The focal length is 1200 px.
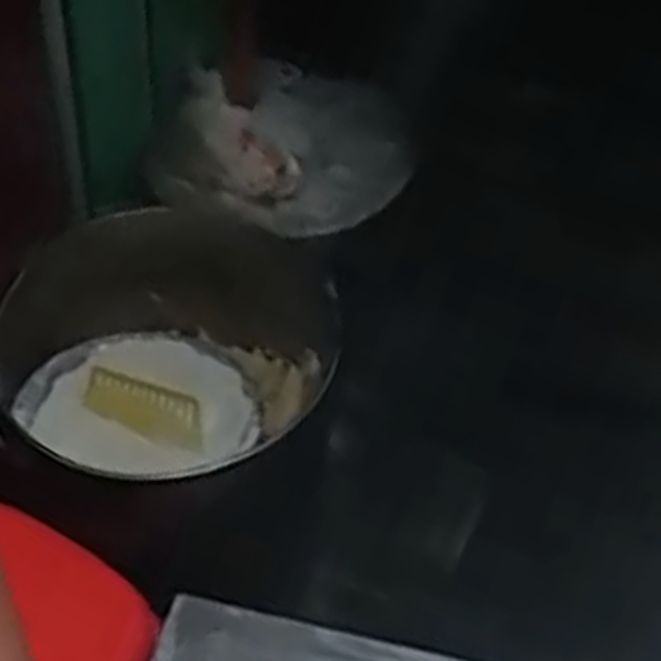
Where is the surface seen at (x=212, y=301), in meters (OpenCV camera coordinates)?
(-0.157, -0.039, 1.591)

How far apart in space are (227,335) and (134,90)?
1.267 feet

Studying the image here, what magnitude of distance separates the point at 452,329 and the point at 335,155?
30.5 centimetres

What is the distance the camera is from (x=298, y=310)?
1.507 meters

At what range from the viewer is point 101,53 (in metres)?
1.673

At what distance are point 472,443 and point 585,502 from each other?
7.01 inches

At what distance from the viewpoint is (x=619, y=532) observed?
1.678 m

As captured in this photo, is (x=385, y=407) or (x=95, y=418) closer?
(x=95, y=418)

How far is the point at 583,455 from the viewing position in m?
1.696

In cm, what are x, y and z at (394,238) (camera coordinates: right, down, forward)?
(8.8, -12.8, 164.9)

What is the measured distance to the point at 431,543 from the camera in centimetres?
172.0

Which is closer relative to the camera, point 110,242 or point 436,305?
point 110,242

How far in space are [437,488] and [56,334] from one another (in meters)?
0.584

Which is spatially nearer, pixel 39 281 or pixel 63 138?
pixel 63 138

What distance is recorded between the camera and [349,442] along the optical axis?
1.736 metres

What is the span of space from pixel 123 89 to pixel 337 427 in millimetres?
574

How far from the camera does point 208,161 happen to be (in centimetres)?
165.2

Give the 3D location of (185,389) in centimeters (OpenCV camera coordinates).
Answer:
(-17.4, 7.1, 143.3)

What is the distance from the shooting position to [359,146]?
1.772 metres

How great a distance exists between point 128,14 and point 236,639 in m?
1.211

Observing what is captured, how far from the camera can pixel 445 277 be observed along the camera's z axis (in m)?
1.686
